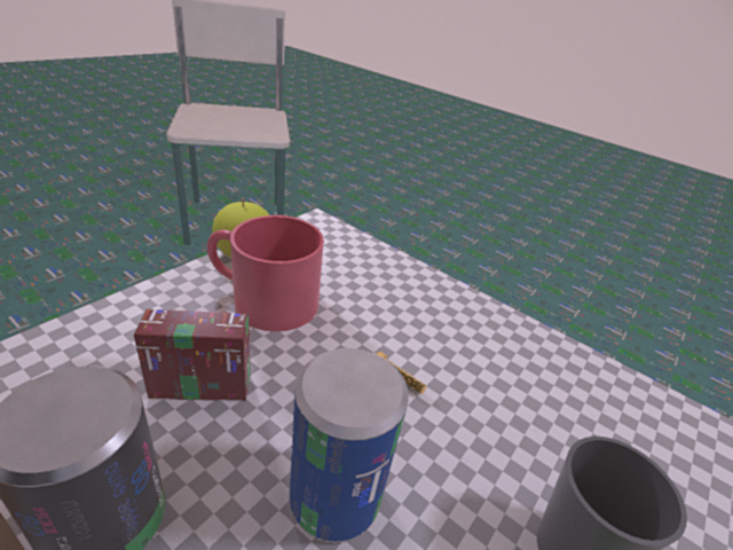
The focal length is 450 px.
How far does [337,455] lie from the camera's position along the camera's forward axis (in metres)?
0.245

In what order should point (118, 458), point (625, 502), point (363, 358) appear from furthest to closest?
1. point (625, 502)
2. point (363, 358)
3. point (118, 458)

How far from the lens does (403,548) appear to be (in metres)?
0.308

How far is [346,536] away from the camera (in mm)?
299

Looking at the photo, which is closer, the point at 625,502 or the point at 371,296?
the point at 625,502

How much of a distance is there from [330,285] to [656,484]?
35.8cm

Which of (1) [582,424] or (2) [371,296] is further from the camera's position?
(2) [371,296]

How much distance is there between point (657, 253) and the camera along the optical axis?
2352mm

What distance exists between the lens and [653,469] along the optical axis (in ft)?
0.942

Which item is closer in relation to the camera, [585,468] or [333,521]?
[333,521]

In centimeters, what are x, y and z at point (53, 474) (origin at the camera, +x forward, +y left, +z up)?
(21.1, 14.6, -9.3)

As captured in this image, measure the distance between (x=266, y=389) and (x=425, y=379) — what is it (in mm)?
149

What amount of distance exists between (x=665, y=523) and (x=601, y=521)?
53 mm

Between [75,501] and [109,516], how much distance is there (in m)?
0.028

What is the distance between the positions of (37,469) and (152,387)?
16.0cm

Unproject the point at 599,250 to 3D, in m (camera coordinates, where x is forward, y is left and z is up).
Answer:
(2.301, -1.184, 0.125)

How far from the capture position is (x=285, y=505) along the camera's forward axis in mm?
321

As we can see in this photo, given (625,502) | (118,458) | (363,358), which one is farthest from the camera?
(625,502)

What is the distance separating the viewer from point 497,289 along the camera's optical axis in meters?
1.901

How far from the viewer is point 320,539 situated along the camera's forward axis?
30.1cm

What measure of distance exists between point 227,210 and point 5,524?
34.7 cm

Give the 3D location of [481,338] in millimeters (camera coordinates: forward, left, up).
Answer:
(494, -125, -69)

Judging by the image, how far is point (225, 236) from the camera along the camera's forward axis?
1.522 feet
